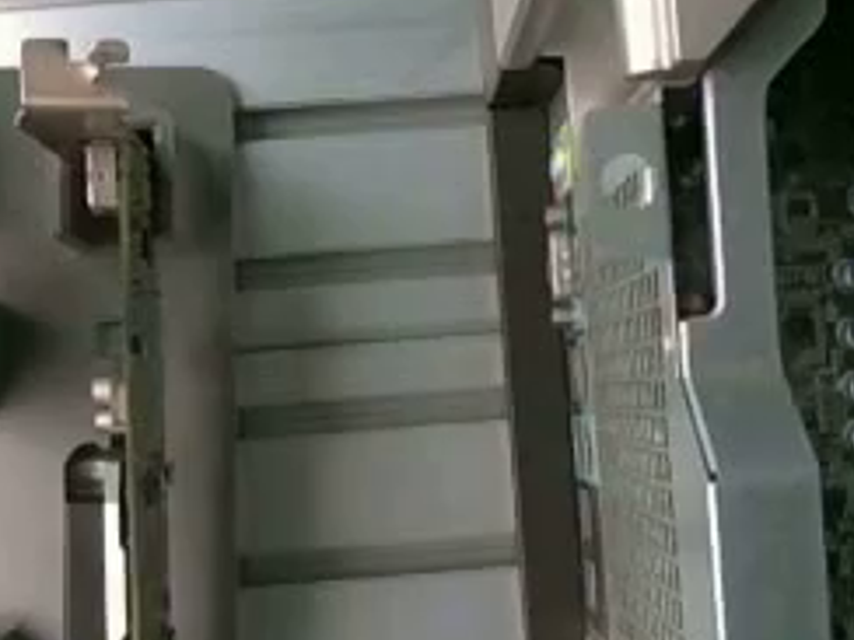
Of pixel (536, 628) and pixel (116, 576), pixel (536, 628) is lower.
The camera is 37.1 centimetres above the table.
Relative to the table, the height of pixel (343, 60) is 0.0 centimetres.
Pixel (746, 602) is 16.8 centimetres above the table.
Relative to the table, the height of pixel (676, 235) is 15.0 centimetres.
